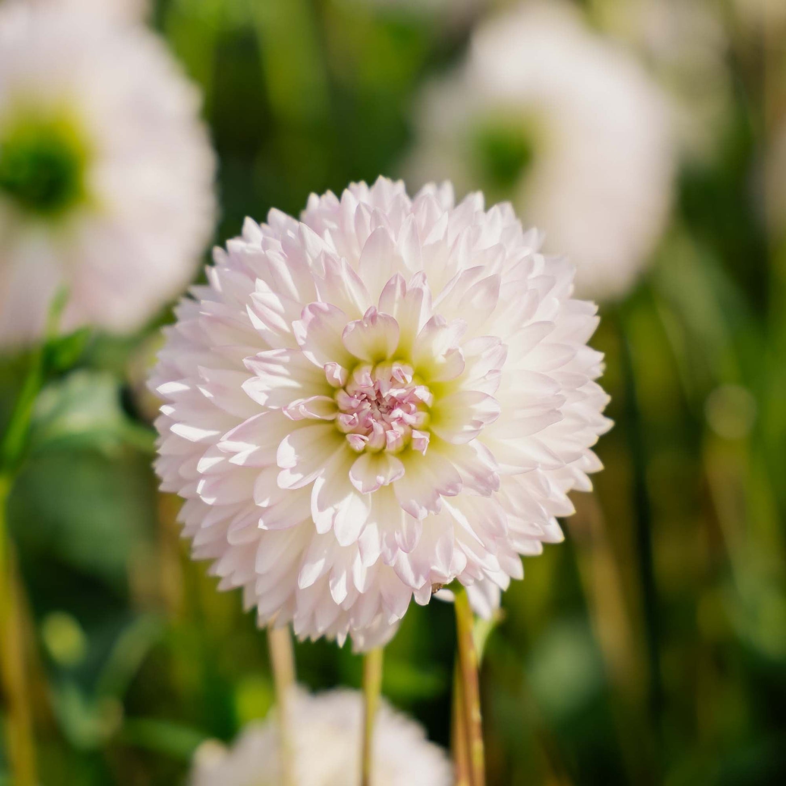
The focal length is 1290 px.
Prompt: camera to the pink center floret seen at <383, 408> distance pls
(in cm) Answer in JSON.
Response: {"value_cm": 28.9}

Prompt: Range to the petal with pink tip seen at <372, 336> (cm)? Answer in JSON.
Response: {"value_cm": 28.0}

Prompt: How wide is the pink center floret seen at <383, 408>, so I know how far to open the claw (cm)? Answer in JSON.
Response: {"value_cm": 2.2}

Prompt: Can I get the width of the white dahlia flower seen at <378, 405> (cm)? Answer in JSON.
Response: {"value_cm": 9.6}

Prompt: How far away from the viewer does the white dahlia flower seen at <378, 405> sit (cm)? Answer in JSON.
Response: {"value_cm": 29.0}

